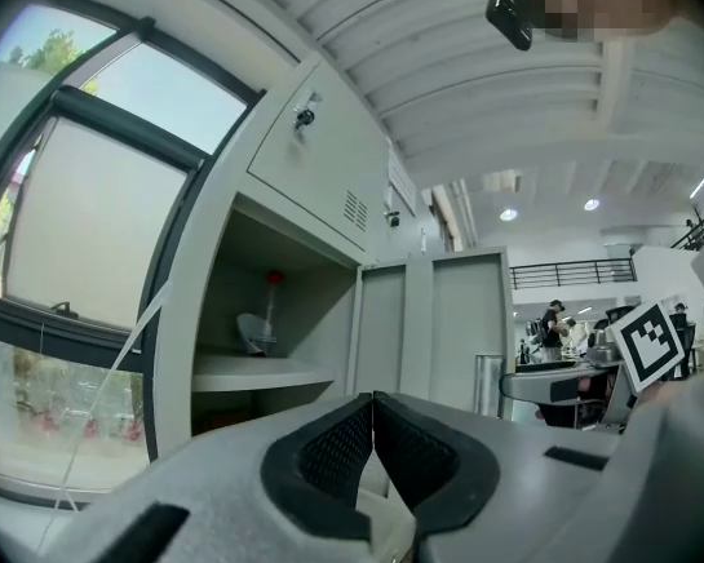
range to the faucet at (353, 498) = Not in this picture
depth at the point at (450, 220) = 508.1 centimeters
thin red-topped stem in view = Yes
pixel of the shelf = (261, 375)
